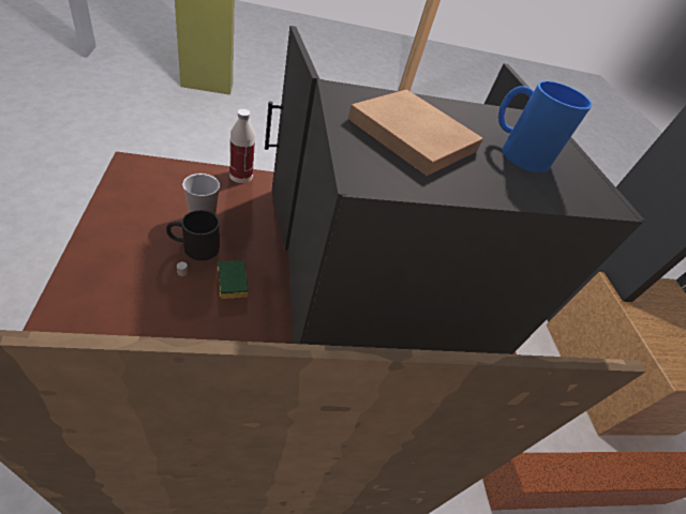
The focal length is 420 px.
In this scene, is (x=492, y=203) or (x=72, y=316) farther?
(x=72, y=316)

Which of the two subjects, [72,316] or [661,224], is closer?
[72,316]

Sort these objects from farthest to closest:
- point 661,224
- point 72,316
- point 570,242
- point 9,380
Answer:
point 661,224 > point 72,316 > point 570,242 > point 9,380

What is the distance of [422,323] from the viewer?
0.764 m

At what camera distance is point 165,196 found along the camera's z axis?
1.071 meters

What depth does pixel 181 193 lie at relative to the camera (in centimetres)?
109.1

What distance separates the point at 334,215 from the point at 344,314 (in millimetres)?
225

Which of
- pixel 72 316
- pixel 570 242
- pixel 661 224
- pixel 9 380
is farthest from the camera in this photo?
pixel 661 224

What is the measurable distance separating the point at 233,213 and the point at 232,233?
7.5cm

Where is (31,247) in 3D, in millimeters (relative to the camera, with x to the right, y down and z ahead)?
(-1436, -42, 1929)

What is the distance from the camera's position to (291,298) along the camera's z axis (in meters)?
0.931

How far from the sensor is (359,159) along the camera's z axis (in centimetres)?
57.9

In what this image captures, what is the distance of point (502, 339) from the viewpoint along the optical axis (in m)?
0.850

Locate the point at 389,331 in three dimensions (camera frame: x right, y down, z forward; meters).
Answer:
(0.086, 0.137, 0.769)

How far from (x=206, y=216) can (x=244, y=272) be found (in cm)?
16.1

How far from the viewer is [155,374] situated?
0.556 meters

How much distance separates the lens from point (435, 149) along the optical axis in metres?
0.591

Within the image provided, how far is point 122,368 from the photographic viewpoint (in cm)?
54.0

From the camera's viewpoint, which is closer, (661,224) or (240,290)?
(240,290)

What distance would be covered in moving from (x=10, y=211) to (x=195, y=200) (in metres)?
1.697

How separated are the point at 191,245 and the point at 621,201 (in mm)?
817

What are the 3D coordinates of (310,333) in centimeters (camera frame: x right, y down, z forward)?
(-5.8, 13.6, 74.1)

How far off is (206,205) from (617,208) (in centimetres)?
80.3
